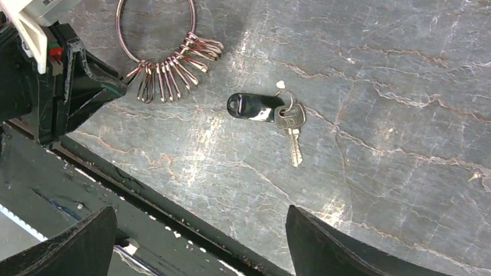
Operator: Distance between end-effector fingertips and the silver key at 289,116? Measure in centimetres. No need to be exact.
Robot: Roughly 16 cm.
